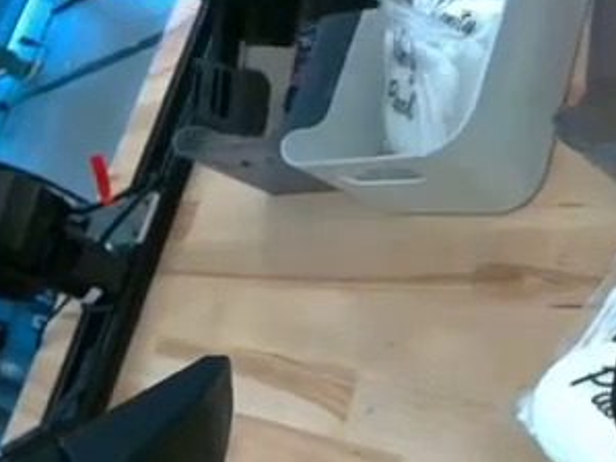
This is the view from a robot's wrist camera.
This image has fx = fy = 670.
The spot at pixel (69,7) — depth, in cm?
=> 402.5
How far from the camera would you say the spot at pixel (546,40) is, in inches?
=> 13.7
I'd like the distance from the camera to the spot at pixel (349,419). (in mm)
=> 385
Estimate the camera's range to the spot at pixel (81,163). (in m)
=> 3.013
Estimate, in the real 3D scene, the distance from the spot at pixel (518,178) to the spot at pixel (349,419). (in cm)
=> 16.7
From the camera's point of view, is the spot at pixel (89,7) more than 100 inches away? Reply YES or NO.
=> YES.
